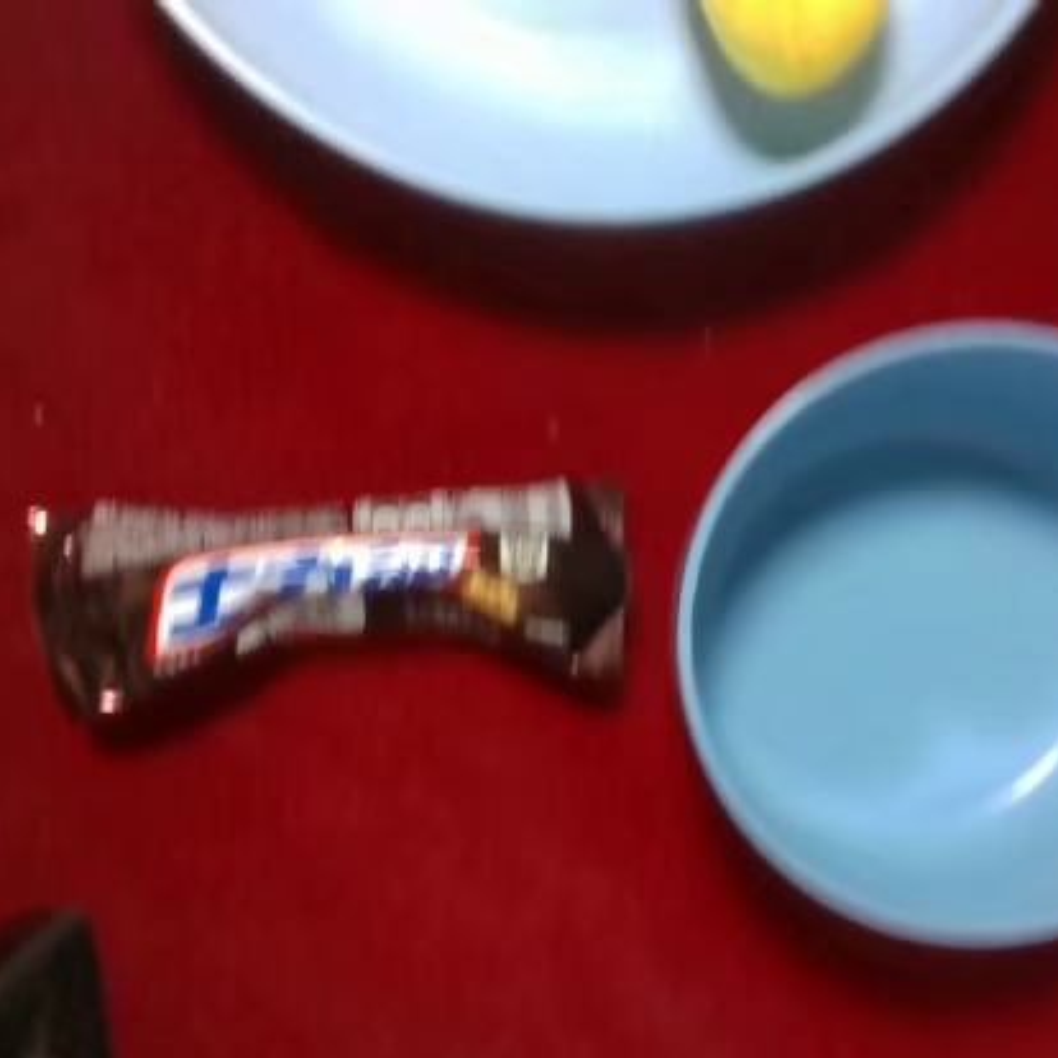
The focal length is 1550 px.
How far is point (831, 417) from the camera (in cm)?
29.5
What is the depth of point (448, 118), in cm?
31.2
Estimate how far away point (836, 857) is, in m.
0.320
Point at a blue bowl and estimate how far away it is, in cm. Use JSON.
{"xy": [982, 599], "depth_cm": 33.2}
